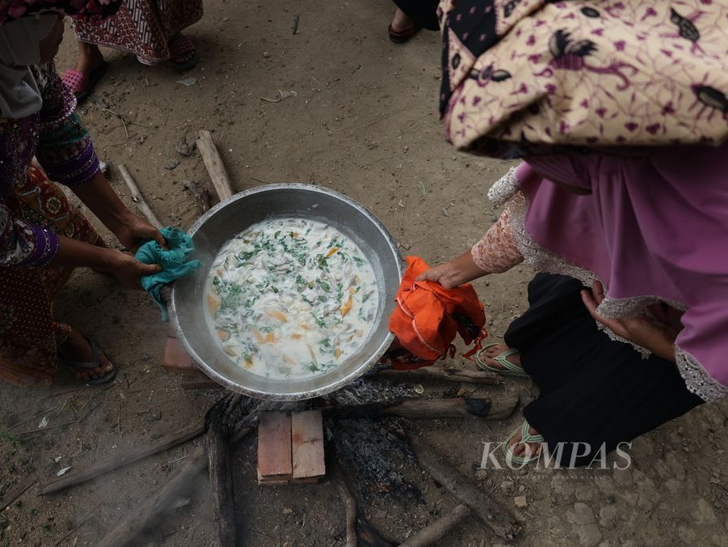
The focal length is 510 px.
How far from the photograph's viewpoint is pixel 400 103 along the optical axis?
3885mm

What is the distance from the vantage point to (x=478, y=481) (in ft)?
8.57

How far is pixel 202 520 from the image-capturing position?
8.00 ft

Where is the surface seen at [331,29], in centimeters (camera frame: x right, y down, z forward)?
(-27, -203, 429)

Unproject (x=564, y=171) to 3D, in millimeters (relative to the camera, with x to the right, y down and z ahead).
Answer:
(463, -234, 1203)

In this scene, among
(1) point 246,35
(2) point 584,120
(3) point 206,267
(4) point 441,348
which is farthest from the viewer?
(1) point 246,35

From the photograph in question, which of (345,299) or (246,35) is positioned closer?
(345,299)

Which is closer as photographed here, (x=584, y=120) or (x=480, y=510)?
(x=584, y=120)

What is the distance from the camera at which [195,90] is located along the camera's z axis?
3920 mm

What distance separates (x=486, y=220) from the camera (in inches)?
133

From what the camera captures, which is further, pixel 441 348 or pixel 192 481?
pixel 192 481

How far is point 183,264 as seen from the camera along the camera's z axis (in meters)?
2.15

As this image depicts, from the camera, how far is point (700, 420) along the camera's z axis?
2.74 m

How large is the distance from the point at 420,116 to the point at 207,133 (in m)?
1.54

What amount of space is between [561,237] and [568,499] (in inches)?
63.5

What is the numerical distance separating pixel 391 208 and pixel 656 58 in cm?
255

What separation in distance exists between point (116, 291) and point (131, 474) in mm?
1094

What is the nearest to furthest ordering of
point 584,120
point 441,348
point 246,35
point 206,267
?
point 584,120 < point 441,348 < point 206,267 < point 246,35

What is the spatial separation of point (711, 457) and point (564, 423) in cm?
108

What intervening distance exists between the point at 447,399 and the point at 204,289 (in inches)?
52.4

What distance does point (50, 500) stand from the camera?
2.50 metres

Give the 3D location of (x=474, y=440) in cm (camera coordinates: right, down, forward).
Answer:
(58, 87, 271)

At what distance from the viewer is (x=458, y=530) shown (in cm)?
247
